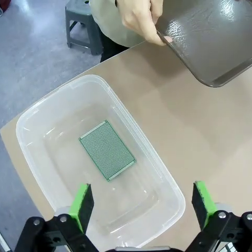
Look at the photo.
Comparing how far the spot at (23, 89) and the spot at (205, 170) are from the camera, the farther is the spot at (23, 89).
In camera coordinates, the spot at (87, 50) has a depth of 1441 mm.
The difference in camera distance, the spot at (95, 10) minus the spot at (109, 221), is 138 mm.
From where the picture was taken, the spot at (212, 139) is about 450 mm away.
Seen from the camera, the spot at (101, 16) lies at a depth of 538 mm.
